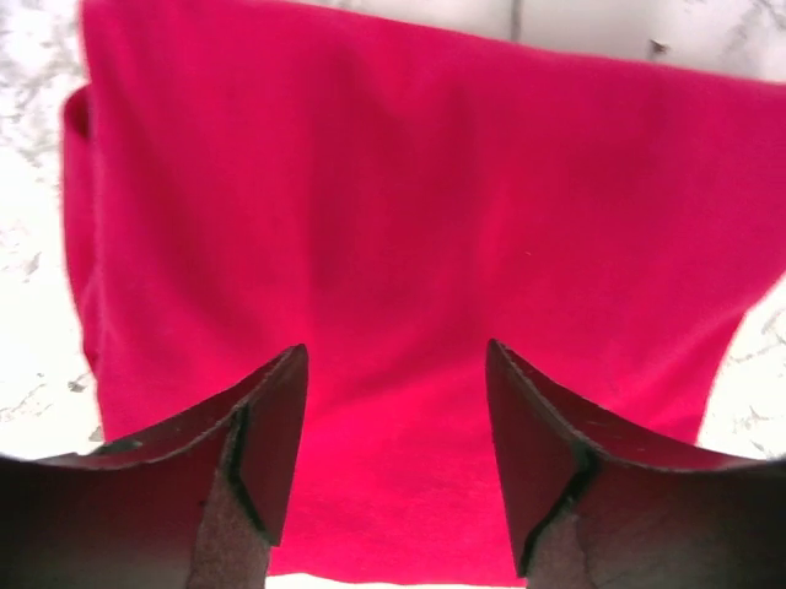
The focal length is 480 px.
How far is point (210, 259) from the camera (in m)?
0.151
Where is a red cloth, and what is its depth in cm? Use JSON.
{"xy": [388, 195], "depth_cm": 15.4}
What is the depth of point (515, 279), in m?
0.163
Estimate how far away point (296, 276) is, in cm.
16.0
